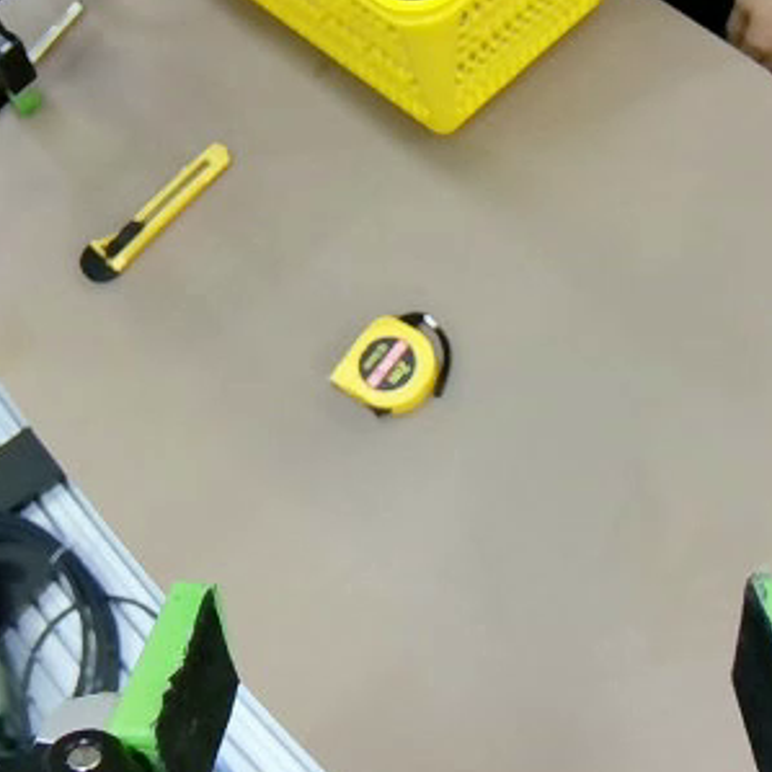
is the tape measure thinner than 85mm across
yes
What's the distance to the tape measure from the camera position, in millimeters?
611mm
